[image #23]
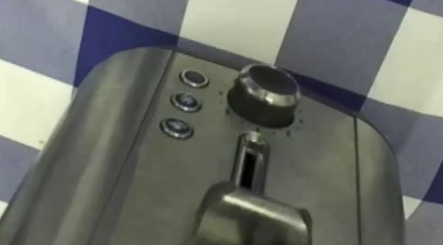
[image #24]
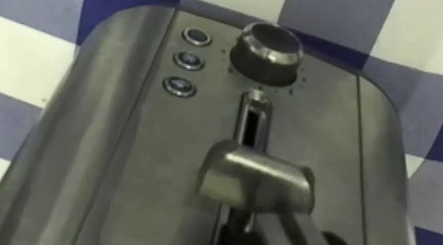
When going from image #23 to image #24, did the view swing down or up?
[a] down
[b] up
a

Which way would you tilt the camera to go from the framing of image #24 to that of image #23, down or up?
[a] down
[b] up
b

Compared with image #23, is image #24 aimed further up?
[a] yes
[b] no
b

